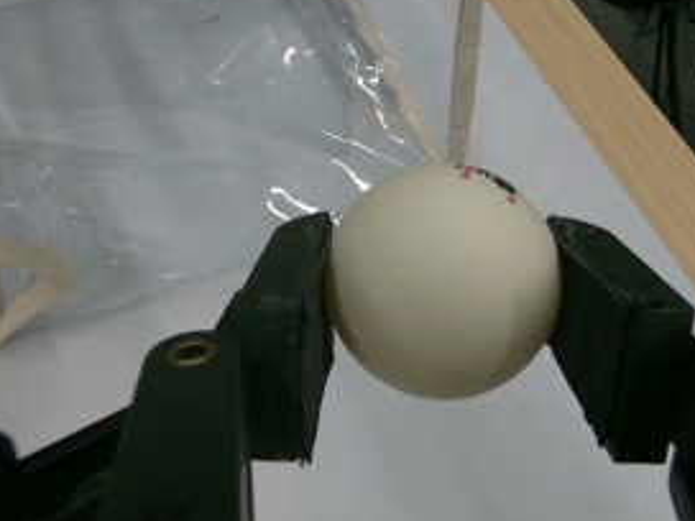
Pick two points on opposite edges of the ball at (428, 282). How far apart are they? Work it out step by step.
Actual span ≈ 3.6 cm
Edges: (330, 282), (560, 282)
Span in the image = 560 − 330 = 230 px
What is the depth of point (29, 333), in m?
0.247
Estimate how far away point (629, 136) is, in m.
0.405
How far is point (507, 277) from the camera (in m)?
0.080
